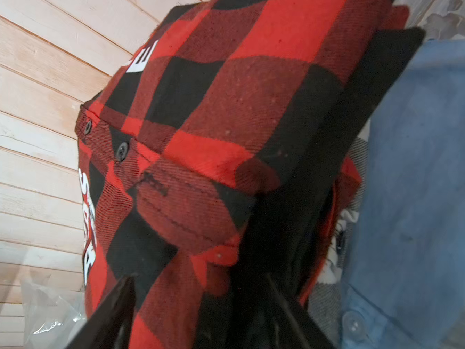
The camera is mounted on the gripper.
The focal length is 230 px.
(1) The shirt seen at column 241, row 94 is to the right of the end effector, true? Yes or no?
Solution: yes
(2) Question for the scene: gripper goes 1 centimetre ahead in its facing direction — is the shirt seen at column 241, row 94 still beyond it? Yes or no?
Solution: yes
(3) Work out whether, in its camera frame, the gripper shifts up or down to point straight at the shirt seen at column 241, row 94.
Solution: up
